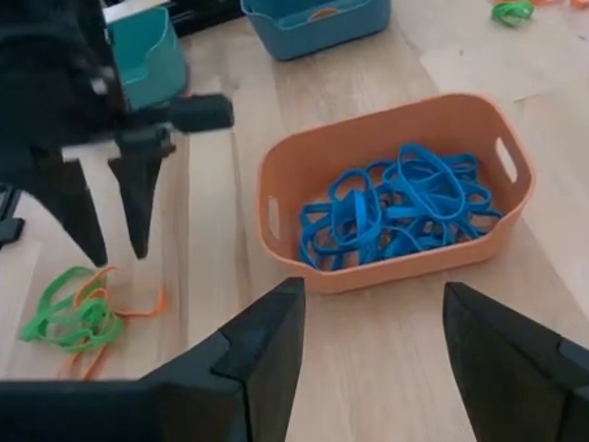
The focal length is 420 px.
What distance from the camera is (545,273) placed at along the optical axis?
234mm

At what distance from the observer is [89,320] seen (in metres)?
0.305

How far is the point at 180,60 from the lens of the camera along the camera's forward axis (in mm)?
471

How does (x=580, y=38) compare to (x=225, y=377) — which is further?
(x=580, y=38)

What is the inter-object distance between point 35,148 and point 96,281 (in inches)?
4.80

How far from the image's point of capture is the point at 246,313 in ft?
0.269

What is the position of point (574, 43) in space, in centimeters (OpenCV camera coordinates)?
(24.2, -15.4, 34.1)

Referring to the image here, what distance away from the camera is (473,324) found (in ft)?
0.277

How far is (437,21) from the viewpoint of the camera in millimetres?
419

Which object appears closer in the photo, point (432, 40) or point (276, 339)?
point (276, 339)

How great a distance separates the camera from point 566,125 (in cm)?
29.3

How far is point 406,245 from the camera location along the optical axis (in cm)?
24.7

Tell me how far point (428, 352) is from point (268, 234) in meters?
0.114

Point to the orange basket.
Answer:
(311,267)

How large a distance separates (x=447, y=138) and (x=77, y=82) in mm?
225

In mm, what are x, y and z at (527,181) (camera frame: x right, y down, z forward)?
(124, -21, 212)
